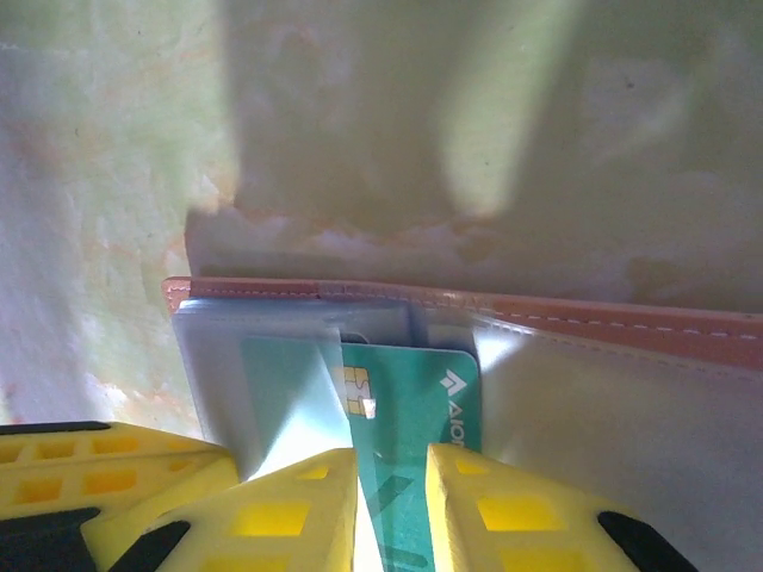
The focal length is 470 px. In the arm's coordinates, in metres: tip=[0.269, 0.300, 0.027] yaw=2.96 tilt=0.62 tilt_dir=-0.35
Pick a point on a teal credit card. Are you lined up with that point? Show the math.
Teal credit card: at (411, 399)
Spot straight below the gripper: (404, 457)
Error right in the image ≈ 0.002 m
Error up in the image ≈ 0.014 m
Image right, in the arm's axes = (cos(yaw), sin(yaw)) = (cos(2.96), sin(2.96)) = (-0.984, 0.181)
Image up, in the arm's axes = (-sin(yaw), cos(yaw)) = (-0.181, -0.984)
Move = error right × image right + error up × image up = 0.002 × (-0.984, 0.181) + 0.014 × (-0.181, -0.984) = (-0.005, -0.013) m
New position = tip + move = (0.269, 0.300) + (-0.005, -0.013) = (0.264, 0.287) m
Length of the move = √((-0.005)² + (-0.013)²) = 0.014 m
Lined up (within 0.02 m)? 0.014 < 0.02, so yes
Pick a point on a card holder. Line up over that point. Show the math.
Card holder: at (620, 323)
Spot straight below the gripper: (404, 457)
Error right in the image ≈ 0.035 m
Error up in the image ≈ 0.034 m
Image right, in the arm's axes = (cos(yaw), sin(yaw)) = (cos(2.96), sin(2.96)) = (-0.984, 0.181)
Image up, in the arm's axes = (-sin(yaw), cos(yaw)) = (-0.181, -0.984)
Move = error right × image right + error up × image up = 0.035 × (-0.984, 0.181) + 0.034 × (-0.181, -0.984) = (-0.041, -0.027) m
New position = tip + move = (0.269, 0.300) + (-0.041, -0.027) = (0.228, 0.273) m
Length of the move = √((-0.041)² + (-0.027)²) = 0.049 m
Lined up already (within 0.02 m)? 0.049 ≥ 0.02, so no
